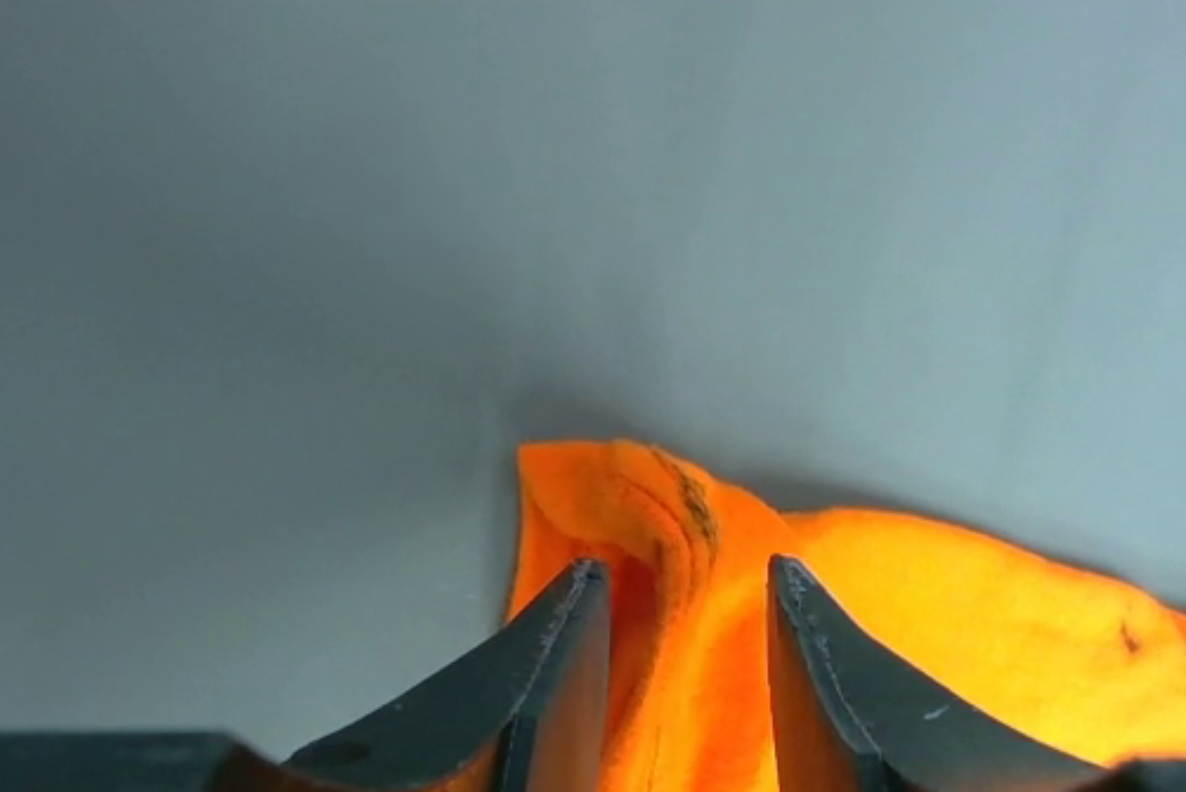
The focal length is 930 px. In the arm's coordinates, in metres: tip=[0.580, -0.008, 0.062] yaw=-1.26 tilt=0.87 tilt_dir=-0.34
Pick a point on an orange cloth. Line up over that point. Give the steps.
Orange cloth: at (1069, 653)
Going straight down, the gripper lands at: (633, 554)
Error right in the image ≈ 0.156 m
Error up in the image ≈ -0.064 m
Image right, in the arm's axes = (cos(yaw), sin(yaw)) = (cos(-1.26), sin(-1.26)) = (0.306, -0.952)
Image up, in the arm's axes = (-sin(yaw), cos(yaw)) = (0.952, 0.306)
Move = error right × image right + error up × image up = 0.156 × (0.306, -0.952) + (-0.064) × (0.952, 0.306) = (-0.013, -0.168) m
Goal = tip + move = (0.580, -0.008) + (-0.013, -0.168) = (0.567, -0.176) m
Distance to move = √((-0.013)² + (-0.168)²) = 0.169 m
Lined up to begin with (within 0.02 m)? 0.169 ≥ 0.02, so no
